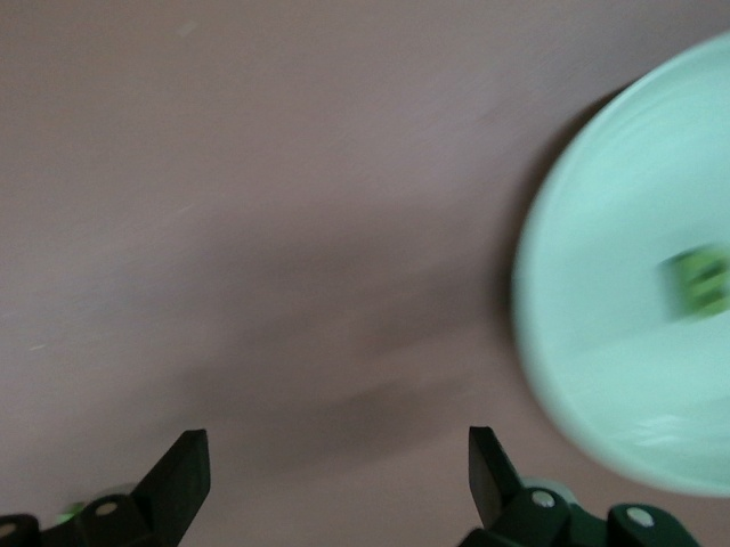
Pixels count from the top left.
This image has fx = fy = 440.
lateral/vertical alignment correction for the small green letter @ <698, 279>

16.0 cm to the right, 5.4 cm up.

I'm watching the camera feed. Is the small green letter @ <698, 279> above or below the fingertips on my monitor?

Above.

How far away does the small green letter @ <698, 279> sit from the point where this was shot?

19.7 cm.

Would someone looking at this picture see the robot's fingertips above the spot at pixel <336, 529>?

Yes.

